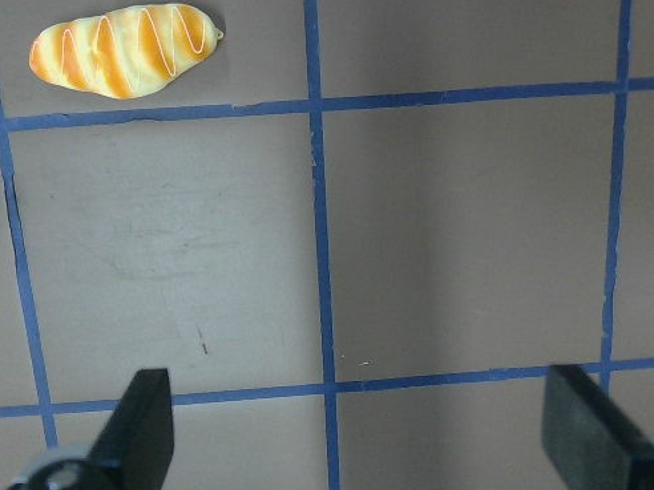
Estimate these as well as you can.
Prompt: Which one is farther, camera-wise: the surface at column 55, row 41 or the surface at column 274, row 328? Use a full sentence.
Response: In this photo, of the surface at column 55, row 41 and the surface at column 274, row 328, the more distant one is the surface at column 274, row 328.

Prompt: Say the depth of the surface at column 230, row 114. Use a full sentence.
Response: The distance from the camera to the surface at column 230, row 114 is 47.2 centimeters.

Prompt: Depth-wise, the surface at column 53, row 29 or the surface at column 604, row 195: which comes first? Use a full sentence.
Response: Between the surface at column 53, row 29 and the surface at column 604, row 195, the one that comes first in depth is the surface at column 53, row 29.

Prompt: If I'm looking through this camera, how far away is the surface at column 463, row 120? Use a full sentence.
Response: The surface at column 463, row 120 lies at roughly 48.5 centimeters from the camera.

